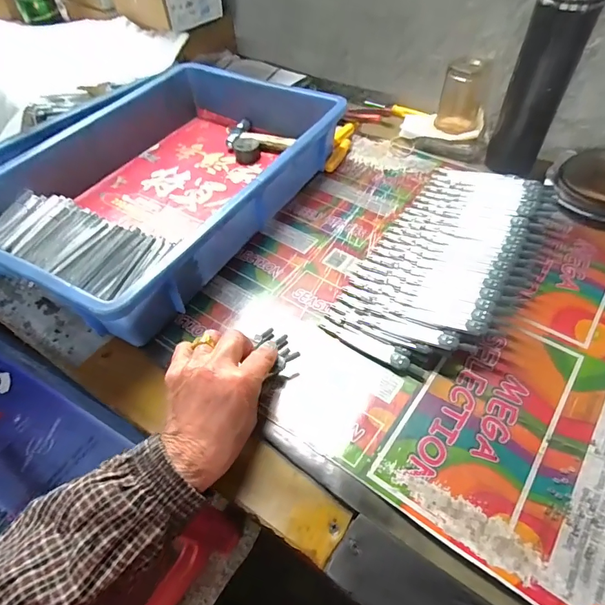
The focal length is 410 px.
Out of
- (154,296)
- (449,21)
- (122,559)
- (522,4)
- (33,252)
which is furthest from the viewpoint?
(449,21)

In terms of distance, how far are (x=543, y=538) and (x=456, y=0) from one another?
633mm

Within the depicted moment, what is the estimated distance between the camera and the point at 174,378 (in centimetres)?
30.1

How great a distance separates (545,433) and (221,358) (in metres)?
0.276

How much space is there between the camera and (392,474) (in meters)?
0.313

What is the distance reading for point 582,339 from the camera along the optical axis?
0.394 meters

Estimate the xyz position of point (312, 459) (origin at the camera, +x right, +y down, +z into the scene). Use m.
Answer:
(0.008, 0.130, 0.322)

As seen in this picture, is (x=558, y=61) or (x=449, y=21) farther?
(x=449, y=21)

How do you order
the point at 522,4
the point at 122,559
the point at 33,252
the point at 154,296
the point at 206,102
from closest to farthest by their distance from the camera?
the point at 122,559, the point at 154,296, the point at 33,252, the point at 522,4, the point at 206,102

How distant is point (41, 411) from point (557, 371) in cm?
61.8

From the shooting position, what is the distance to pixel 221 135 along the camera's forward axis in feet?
2.190

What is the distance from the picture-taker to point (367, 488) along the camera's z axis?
307 mm

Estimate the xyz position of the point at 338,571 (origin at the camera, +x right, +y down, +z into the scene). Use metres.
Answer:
(0.025, 0.188, 0.267)

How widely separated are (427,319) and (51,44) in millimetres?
769

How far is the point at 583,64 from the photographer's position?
1.747ft

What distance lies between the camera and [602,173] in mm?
540

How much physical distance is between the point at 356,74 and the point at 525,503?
67.4 cm

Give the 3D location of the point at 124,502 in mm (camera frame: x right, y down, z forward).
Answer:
(-116, 131, 256)

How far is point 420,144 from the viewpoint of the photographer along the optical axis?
2.071ft

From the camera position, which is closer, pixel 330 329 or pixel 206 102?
pixel 330 329

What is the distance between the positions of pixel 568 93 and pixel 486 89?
10.4 cm

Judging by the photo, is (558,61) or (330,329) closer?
(330,329)

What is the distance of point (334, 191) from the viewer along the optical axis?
1.886 feet
